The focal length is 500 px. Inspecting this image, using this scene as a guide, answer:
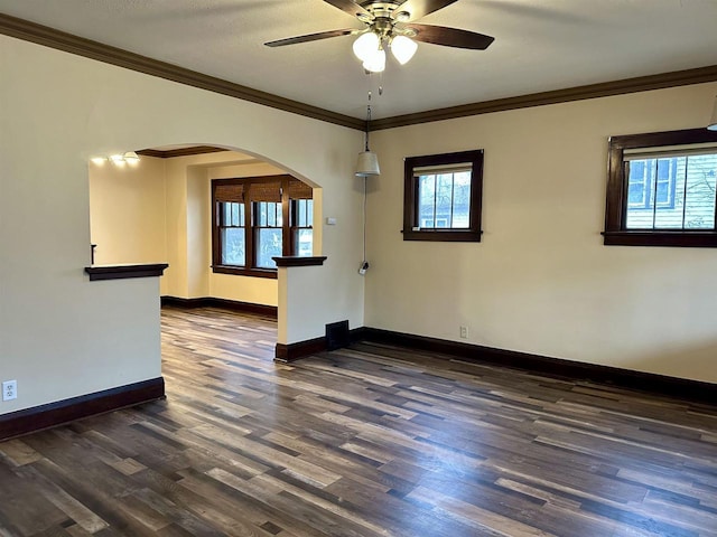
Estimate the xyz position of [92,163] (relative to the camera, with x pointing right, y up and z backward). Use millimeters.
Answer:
(-3956, 1558, -7488)

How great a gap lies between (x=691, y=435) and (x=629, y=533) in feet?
4.80

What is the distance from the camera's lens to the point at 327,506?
2443mm

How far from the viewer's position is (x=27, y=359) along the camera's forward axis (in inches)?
127

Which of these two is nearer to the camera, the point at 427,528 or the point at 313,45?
the point at 427,528

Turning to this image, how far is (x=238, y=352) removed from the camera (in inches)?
211

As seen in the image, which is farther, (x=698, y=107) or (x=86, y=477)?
(x=698, y=107)

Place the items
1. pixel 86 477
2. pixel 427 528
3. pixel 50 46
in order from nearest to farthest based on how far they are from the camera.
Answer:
pixel 427 528 → pixel 86 477 → pixel 50 46

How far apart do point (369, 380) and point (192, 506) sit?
2.24 m

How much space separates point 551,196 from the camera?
4680 millimetres

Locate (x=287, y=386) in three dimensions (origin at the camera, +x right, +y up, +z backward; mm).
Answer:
(-603, -1002, -4270)

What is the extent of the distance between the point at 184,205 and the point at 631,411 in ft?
22.3

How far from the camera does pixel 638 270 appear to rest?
426 cm

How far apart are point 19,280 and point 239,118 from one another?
86.7 inches

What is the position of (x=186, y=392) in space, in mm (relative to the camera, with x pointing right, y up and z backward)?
(-1394, -1003, -4082)

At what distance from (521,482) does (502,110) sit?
353cm

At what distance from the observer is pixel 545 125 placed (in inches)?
184

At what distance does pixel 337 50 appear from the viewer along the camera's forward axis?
3549mm

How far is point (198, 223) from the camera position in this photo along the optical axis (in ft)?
27.0

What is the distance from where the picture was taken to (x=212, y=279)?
839cm

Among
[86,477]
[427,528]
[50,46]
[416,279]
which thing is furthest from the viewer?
[416,279]

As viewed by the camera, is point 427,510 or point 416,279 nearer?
point 427,510

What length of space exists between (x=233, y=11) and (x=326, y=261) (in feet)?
9.66
